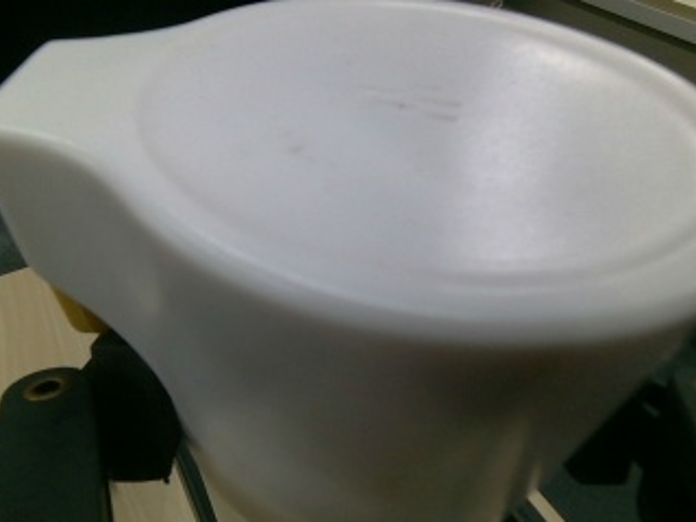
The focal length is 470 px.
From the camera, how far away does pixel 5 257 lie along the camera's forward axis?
1306mm

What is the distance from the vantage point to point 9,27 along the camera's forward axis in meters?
1.083

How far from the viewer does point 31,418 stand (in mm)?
59

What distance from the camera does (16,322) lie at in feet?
1.568

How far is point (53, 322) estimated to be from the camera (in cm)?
48.7

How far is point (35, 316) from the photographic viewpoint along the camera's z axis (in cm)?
48.7

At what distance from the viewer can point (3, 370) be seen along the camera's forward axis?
17.38 inches

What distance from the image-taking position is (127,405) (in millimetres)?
71
